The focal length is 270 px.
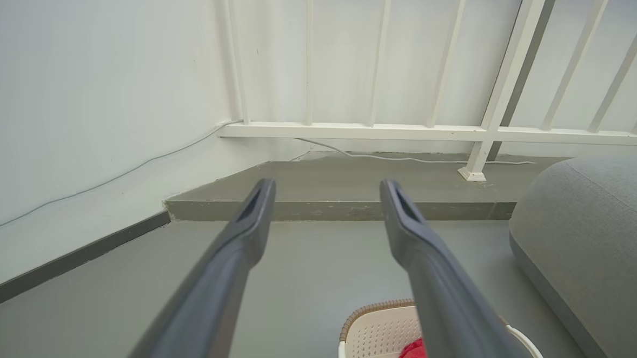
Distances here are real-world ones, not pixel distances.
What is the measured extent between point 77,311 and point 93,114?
1.414 feet

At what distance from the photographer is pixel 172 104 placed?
656 millimetres

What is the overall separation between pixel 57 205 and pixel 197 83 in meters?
0.427

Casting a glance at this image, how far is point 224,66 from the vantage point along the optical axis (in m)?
0.710

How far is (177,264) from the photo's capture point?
0.665 metres

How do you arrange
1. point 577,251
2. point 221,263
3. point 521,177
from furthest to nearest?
point 521,177, point 577,251, point 221,263

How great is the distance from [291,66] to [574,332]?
0.984m

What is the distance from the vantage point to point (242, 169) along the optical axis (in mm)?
918

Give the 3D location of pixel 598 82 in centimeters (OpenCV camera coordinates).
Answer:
(91.0, -31.2, 79.9)

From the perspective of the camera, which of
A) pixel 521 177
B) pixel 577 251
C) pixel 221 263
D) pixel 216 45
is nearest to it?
pixel 221 263

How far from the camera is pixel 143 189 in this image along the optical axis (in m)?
0.694

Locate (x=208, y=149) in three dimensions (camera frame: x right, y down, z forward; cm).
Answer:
(-33.1, -8.8, 78.6)

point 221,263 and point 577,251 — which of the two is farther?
point 577,251

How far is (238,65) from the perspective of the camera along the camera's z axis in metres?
0.702

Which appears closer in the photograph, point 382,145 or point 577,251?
point 577,251

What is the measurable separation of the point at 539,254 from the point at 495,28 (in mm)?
756

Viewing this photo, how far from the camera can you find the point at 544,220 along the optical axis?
545 mm

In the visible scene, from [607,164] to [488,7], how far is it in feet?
2.058

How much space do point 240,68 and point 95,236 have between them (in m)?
0.579

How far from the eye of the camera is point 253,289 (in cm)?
61.3

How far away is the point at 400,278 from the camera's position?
2.125 ft

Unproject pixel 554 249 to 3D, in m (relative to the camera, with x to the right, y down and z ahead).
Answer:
(0.474, 0.143, 0.514)
